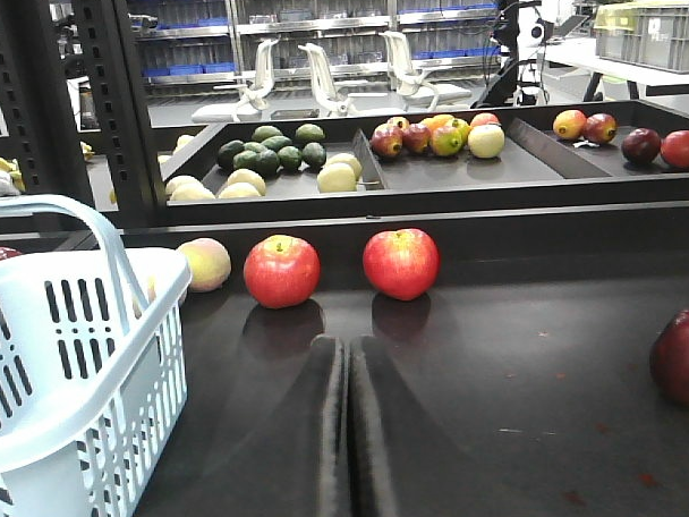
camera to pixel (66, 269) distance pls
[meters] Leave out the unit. 0.541
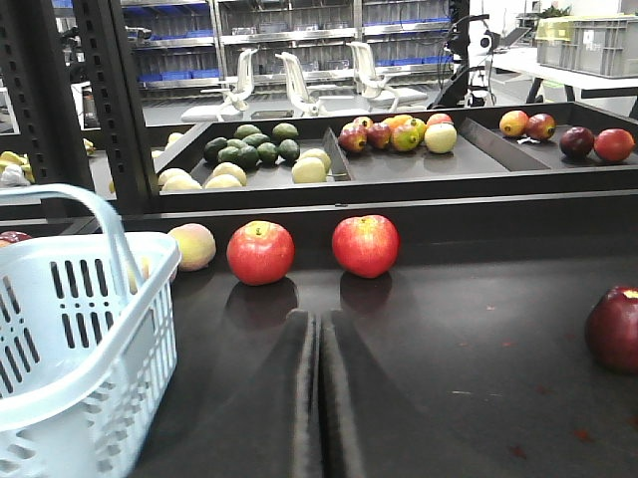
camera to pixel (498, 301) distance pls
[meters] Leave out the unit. 0.645
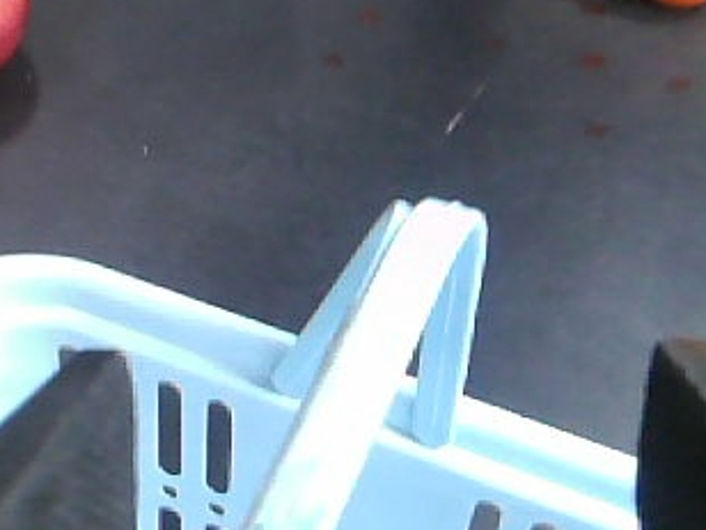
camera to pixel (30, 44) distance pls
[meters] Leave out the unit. 0.636
